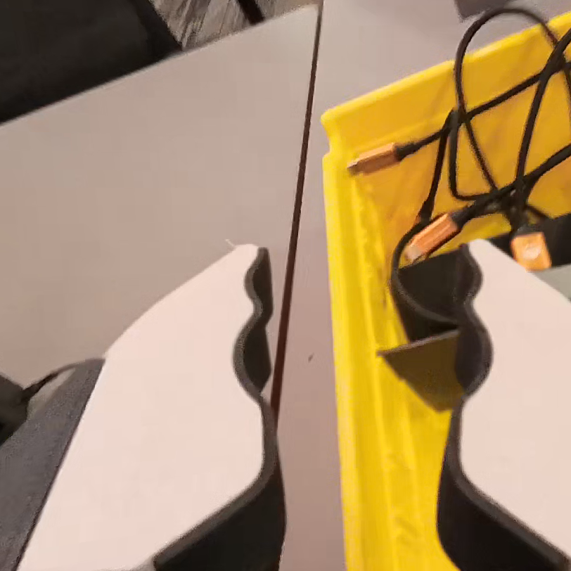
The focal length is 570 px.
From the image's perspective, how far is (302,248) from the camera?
415 millimetres

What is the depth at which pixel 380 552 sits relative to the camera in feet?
0.573

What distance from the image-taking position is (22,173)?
0.739 m

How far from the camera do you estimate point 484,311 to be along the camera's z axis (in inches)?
3.84

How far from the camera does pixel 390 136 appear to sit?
1.034 ft

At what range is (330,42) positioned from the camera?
57.7 cm

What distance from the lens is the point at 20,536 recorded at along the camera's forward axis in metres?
0.070

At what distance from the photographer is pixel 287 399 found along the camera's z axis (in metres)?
0.343

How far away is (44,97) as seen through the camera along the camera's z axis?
3.697ft
